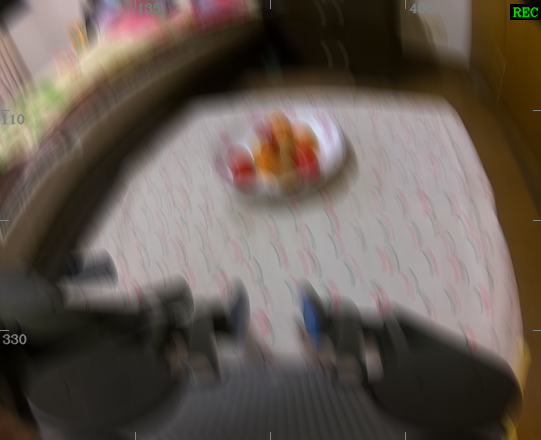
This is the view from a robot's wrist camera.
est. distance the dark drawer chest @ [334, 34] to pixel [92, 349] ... 117.2 cm.
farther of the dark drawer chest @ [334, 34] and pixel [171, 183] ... The dark drawer chest @ [334, 34].
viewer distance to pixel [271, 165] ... 30.9 cm.
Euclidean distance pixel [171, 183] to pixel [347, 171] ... 26.6 cm.
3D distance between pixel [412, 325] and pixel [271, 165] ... 26.8 cm.
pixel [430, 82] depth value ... 90.8 cm.
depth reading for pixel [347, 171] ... 31.3 cm.
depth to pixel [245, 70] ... 76.8 cm.
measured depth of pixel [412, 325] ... 7.5 cm.
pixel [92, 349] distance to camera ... 5.3 cm.
